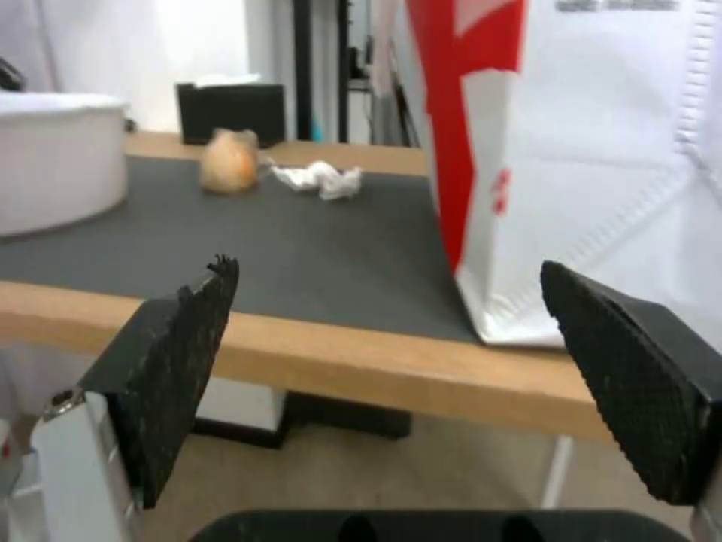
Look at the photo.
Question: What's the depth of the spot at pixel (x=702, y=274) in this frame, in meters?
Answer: About 0.212 meters.

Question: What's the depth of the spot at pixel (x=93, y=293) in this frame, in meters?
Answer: About 0.302 meters.

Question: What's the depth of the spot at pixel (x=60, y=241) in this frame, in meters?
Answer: About 0.379 meters.

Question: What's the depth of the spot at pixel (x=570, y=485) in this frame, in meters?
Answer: About 1.083 meters.

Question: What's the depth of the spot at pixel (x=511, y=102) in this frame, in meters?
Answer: About 0.214 meters.

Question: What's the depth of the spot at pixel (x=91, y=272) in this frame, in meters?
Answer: About 0.331 meters.

